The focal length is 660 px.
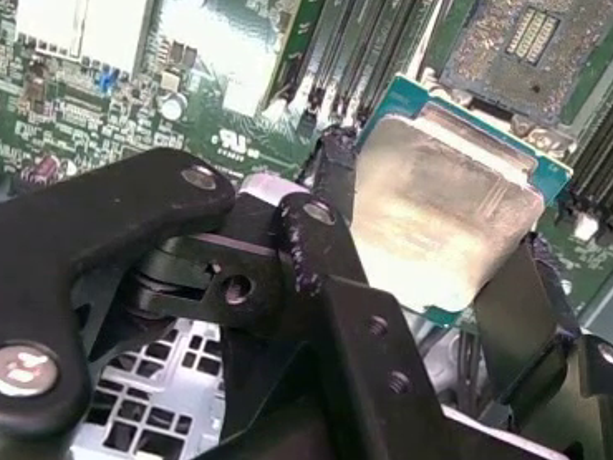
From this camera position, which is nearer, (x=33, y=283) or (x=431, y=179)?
(x=33, y=283)

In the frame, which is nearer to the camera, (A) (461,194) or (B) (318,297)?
(B) (318,297)

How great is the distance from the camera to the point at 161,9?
0.257m

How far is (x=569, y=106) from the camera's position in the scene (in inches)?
10.03

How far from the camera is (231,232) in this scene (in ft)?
0.355

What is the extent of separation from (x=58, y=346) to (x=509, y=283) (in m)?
0.104

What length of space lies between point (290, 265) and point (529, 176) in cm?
6.6

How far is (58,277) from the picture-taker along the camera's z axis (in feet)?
0.249

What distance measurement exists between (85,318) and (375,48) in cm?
19.1

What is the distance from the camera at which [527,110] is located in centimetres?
25.5

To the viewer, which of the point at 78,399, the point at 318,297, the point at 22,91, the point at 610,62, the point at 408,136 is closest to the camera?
the point at 78,399

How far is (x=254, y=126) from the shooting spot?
10.98 inches

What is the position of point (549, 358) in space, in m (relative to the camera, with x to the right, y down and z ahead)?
(0.046, 0.024, 0.120)

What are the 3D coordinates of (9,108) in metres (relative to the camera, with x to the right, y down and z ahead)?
(-0.122, -0.050, 0.288)

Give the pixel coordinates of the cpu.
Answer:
(446,220)

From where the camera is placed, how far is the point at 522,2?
0.235 metres

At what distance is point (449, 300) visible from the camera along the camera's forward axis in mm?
156

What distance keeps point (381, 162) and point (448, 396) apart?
265mm
